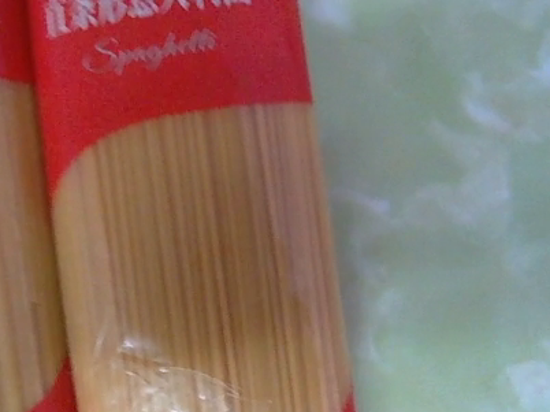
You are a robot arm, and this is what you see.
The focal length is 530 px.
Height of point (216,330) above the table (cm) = 2.8
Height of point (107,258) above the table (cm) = 2.8
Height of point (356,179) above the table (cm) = 0.0
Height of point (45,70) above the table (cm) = 2.5
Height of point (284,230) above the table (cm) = 2.4
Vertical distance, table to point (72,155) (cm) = 2.7
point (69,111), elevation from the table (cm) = 2.8
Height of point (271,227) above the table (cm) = 2.6
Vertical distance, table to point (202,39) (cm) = 3.0
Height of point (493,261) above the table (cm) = 0.0
